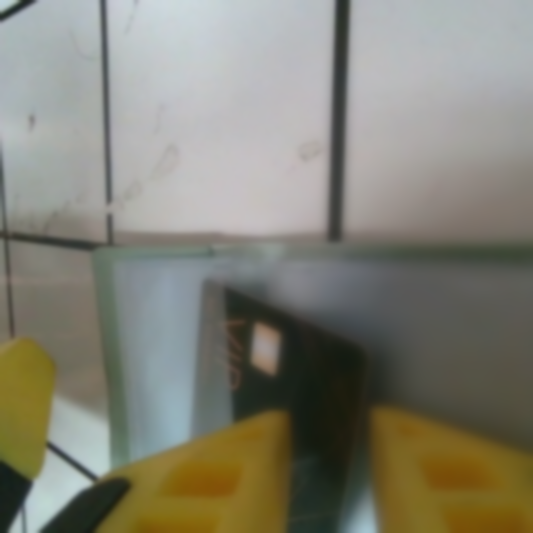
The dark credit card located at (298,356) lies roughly 0.019 m from the fingertips.
